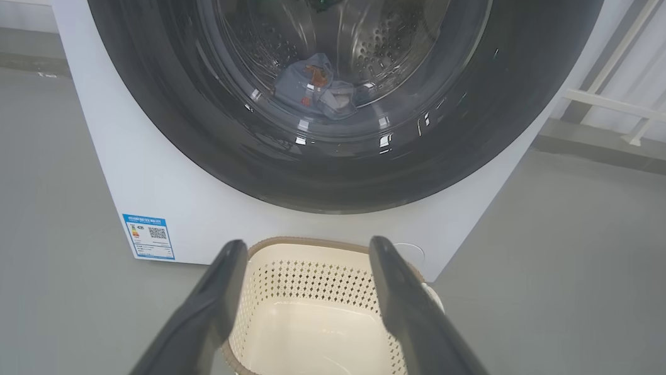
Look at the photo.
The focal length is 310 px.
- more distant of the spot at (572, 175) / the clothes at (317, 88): the spot at (572, 175)
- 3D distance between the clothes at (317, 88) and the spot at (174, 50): 7.6 inches
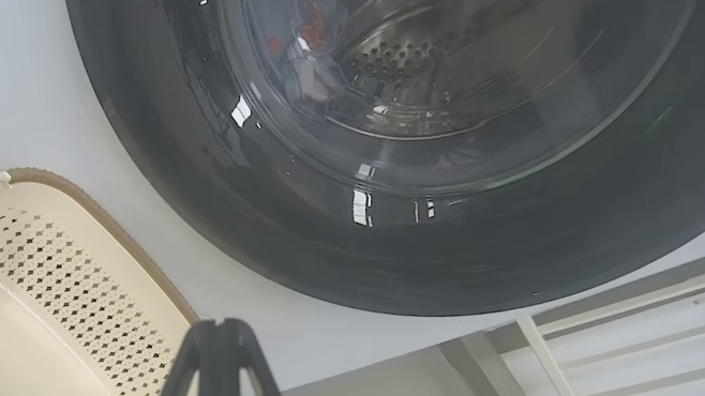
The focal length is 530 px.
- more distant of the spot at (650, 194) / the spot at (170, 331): the spot at (170, 331)
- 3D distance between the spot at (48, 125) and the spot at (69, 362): 9.4 inches
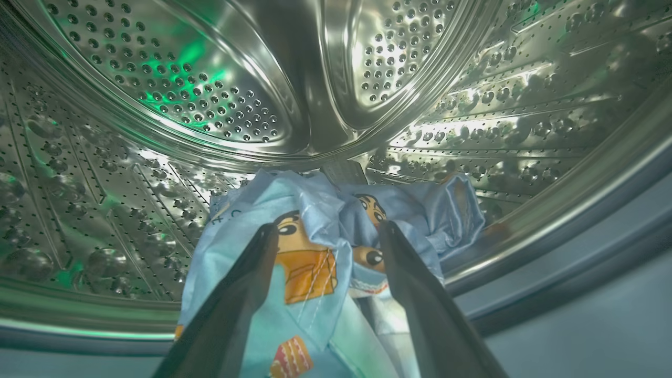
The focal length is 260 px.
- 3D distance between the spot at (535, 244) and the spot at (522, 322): 1.4 inches
